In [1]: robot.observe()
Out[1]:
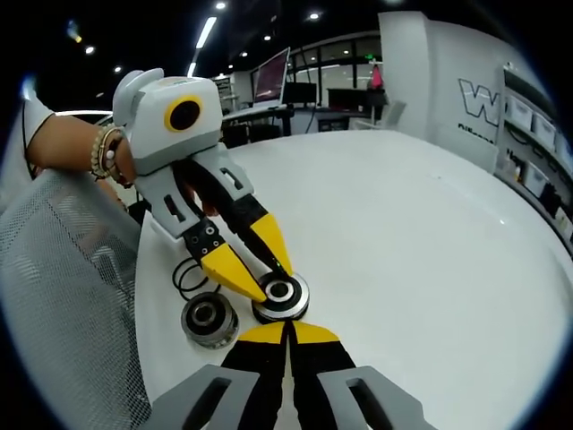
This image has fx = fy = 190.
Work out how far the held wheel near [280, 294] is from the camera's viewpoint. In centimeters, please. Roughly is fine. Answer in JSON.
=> {"result_cm": 13}
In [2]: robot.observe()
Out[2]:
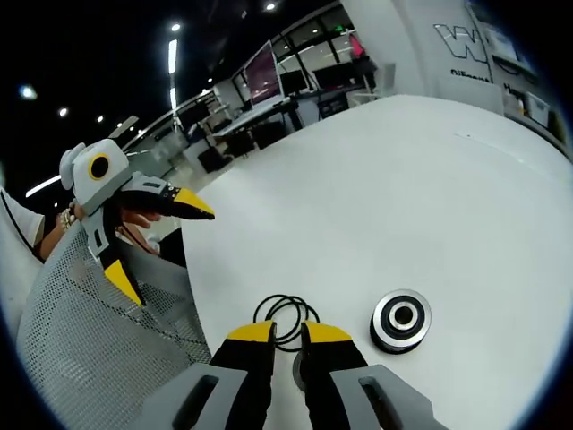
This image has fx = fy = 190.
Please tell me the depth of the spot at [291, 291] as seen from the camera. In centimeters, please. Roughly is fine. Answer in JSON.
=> {"result_cm": 16}
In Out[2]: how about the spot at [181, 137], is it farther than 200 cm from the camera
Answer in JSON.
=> {"result": true}
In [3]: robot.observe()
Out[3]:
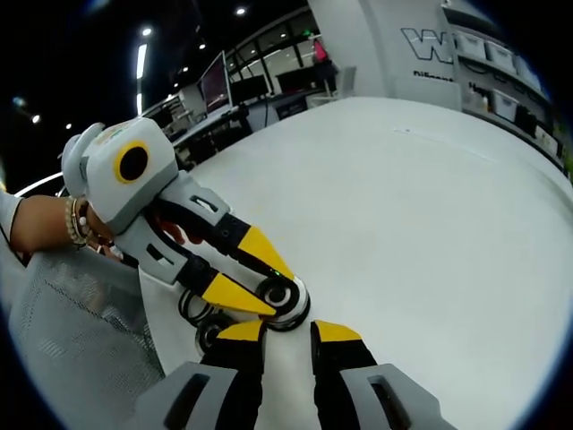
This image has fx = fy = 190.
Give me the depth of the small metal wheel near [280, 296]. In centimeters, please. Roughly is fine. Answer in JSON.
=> {"result_cm": 13}
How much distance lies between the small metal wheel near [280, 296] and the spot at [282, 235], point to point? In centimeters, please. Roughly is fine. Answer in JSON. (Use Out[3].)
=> {"result_cm": 8}
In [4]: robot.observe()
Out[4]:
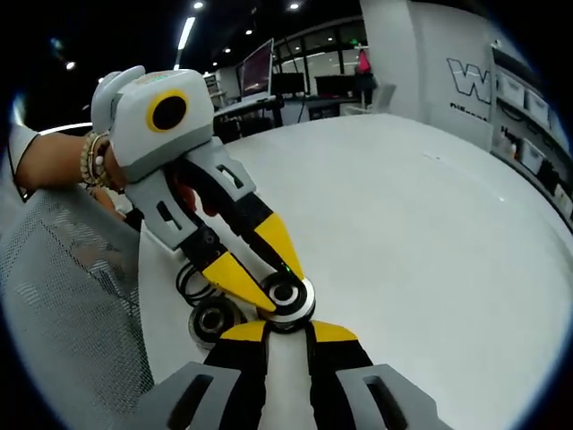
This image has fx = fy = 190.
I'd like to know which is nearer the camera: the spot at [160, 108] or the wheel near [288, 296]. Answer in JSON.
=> {"result": "spot at [160, 108]"}
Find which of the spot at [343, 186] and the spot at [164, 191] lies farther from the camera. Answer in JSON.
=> {"result": "spot at [343, 186]"}
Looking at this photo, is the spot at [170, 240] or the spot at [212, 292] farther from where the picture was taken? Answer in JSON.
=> {"result": "spot at [212, 292]"}
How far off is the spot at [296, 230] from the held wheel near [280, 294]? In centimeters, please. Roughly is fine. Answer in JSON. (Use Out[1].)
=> {"result_cm": 10}
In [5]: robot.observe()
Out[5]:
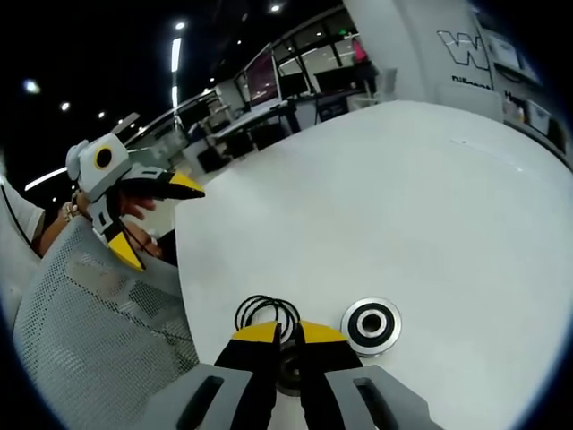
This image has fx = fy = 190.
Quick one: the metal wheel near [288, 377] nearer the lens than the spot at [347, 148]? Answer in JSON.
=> {"result": true}
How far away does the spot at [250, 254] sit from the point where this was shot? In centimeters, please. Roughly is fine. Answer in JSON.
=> {"result_cm": 22}
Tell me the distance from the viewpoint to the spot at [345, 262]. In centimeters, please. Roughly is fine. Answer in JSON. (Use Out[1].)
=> {"result_cm": 17}
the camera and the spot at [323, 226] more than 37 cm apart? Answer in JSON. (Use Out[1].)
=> {"result": false}
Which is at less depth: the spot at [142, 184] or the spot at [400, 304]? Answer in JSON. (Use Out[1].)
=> {"result": "spot at [142, 184]"}
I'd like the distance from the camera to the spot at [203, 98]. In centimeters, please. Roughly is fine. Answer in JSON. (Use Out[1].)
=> {"result_cm": 9}
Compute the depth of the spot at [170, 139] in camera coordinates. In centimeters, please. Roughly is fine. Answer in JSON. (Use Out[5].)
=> {"result_cm": 394}
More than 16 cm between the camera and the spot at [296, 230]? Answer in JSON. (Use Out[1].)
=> {"result": true}
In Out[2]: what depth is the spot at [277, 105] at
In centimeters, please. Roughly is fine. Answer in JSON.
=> {"result_cm": 51}
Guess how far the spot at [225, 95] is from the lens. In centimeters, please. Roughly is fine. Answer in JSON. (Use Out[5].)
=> {"result_cm": 414}
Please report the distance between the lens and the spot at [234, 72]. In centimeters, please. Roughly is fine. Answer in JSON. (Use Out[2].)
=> {"result_cm": 370}
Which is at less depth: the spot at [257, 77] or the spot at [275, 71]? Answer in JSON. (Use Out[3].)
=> {"result": "spot at [257, 77]"}
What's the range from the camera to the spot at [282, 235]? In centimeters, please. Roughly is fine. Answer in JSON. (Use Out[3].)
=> {"result_cm": 20}
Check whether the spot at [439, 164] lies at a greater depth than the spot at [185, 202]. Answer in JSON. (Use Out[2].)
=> {"result": true}
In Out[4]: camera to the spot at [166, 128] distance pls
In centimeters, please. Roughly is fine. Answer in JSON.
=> {"result_cm": 8}
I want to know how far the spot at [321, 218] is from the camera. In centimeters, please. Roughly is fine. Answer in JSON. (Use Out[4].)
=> {"result_cm": 21}
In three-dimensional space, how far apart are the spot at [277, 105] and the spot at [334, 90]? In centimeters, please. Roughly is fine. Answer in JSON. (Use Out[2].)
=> {"result_cm": 174}
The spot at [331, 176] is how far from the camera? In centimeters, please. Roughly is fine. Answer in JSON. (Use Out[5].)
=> {"result_cm": 29}
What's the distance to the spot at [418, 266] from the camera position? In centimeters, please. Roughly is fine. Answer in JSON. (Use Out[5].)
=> {"result_cm": 14}
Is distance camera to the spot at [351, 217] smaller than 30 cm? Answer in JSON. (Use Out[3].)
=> {"result": true}
